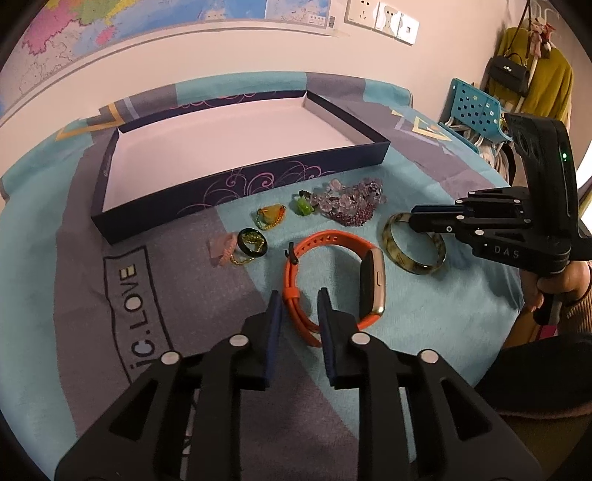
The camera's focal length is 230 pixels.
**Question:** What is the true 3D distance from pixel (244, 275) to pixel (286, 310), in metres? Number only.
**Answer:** 0.036

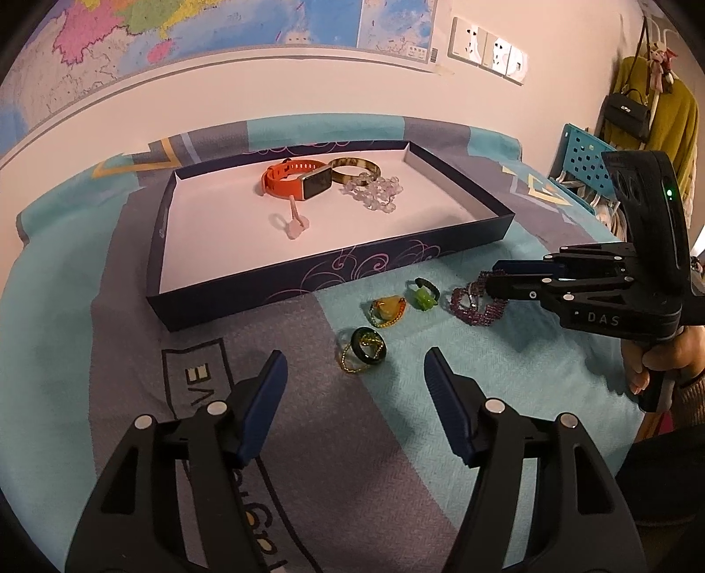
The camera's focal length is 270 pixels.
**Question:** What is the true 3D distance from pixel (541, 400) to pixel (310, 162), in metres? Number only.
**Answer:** 0.300

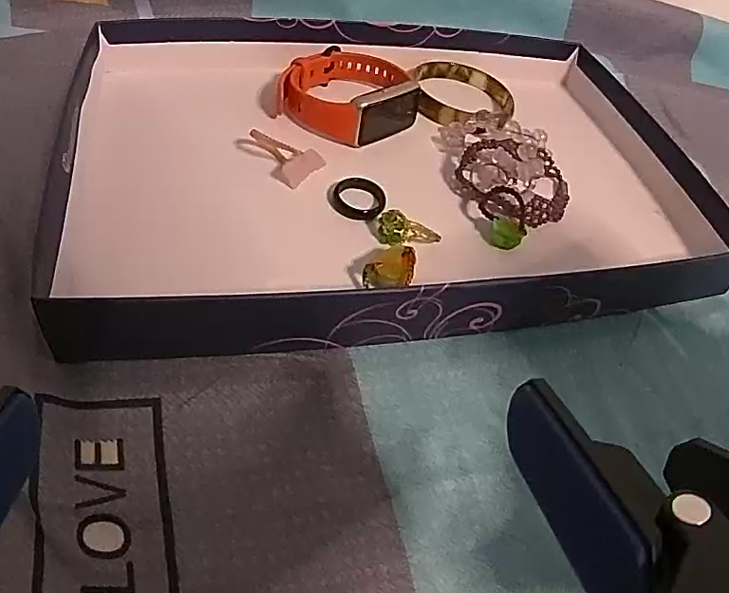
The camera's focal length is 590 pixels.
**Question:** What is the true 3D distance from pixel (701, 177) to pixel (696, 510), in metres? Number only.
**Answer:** 0.243

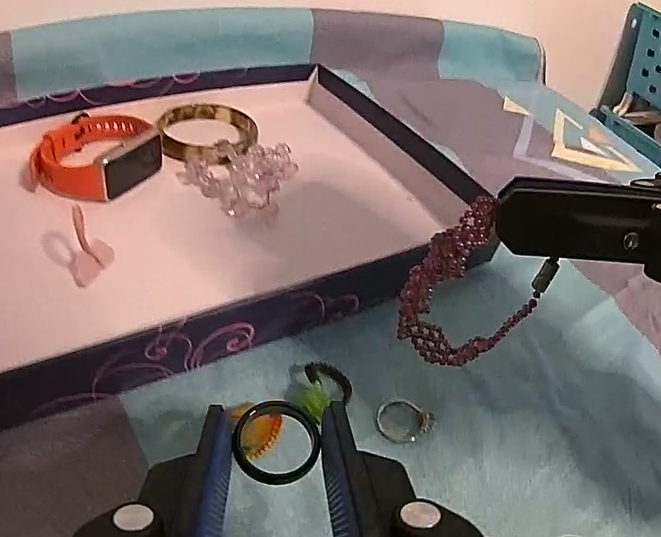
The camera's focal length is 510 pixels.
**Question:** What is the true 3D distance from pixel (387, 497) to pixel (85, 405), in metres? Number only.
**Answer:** 0.119

